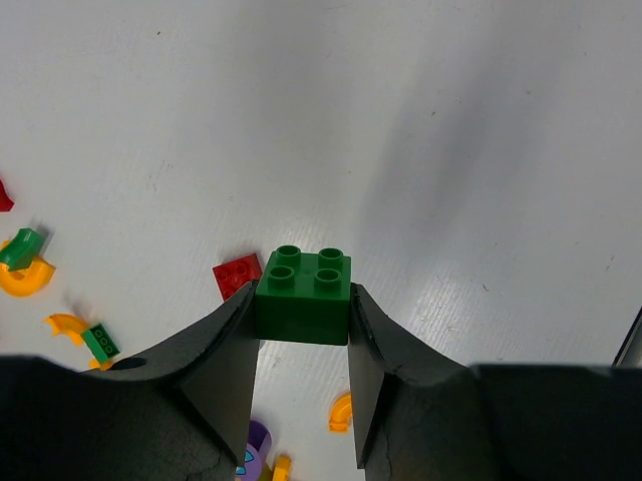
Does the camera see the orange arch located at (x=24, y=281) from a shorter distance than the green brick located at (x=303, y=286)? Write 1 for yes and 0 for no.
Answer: 0
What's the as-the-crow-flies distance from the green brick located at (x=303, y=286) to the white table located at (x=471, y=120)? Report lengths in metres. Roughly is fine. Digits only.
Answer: 0.22
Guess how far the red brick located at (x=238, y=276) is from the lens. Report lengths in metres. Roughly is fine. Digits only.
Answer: 0.30
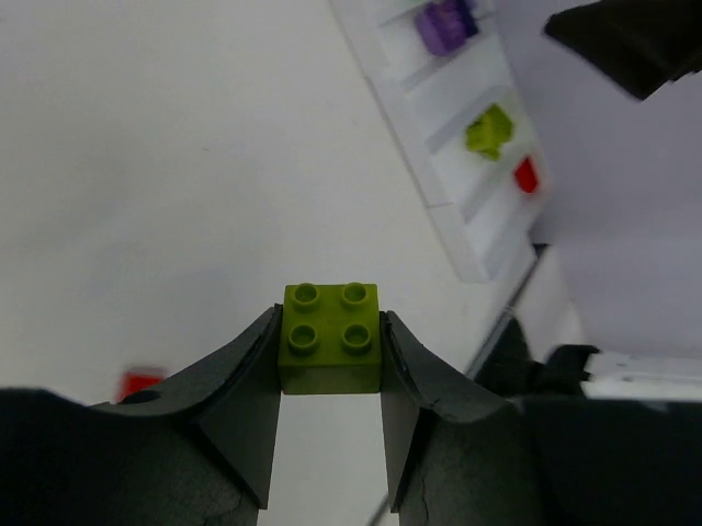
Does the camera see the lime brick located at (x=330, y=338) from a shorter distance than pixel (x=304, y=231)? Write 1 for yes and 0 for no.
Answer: 1
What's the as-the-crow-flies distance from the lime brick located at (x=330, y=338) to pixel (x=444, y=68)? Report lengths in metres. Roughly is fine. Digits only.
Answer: 0.57
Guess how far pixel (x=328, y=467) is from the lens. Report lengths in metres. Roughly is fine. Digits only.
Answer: 0.44
